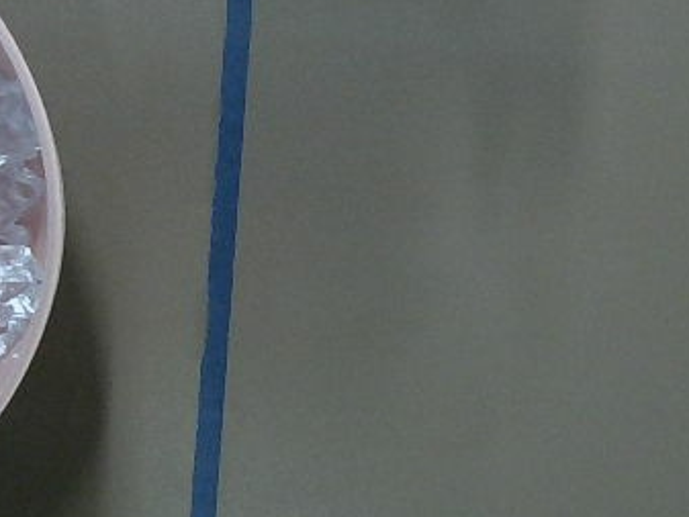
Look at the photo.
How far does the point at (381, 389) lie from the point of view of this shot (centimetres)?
37.4
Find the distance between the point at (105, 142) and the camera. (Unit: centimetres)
36.0
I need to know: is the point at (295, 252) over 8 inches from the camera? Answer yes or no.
yes
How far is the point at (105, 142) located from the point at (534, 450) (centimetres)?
20.7
